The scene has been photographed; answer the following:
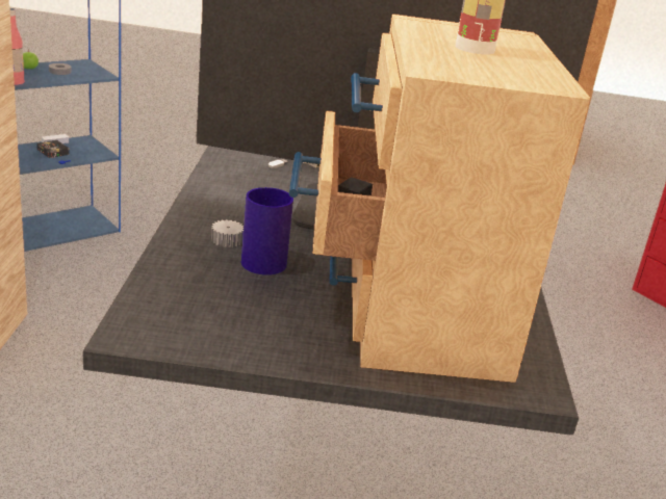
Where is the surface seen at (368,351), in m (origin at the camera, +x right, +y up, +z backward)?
(0.043, -0.123, -1.020)

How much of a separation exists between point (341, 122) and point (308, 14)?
174 mm

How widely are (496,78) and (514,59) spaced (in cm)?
10.0

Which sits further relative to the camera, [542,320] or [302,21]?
[302,21]

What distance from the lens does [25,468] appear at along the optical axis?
2081 mm

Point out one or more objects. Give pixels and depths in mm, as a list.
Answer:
- gear [227,233]: 1255 mm
- mug [266,231]: 1171 mm

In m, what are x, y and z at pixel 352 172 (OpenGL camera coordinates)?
(0.027, 0.108, -1.191)

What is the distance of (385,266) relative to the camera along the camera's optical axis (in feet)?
3.169

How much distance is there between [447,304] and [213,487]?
1290mm

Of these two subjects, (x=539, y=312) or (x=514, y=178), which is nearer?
(x=514, y=178)

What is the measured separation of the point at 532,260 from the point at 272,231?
1.239 ft

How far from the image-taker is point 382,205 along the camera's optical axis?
3.155ft

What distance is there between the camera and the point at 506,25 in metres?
1.241

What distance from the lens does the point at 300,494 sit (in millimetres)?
2100

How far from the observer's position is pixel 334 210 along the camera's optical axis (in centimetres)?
96.6

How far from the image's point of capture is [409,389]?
39.40 inches

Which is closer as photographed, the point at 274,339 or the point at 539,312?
the point at 274,339

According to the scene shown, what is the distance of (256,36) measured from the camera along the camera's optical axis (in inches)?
51.50
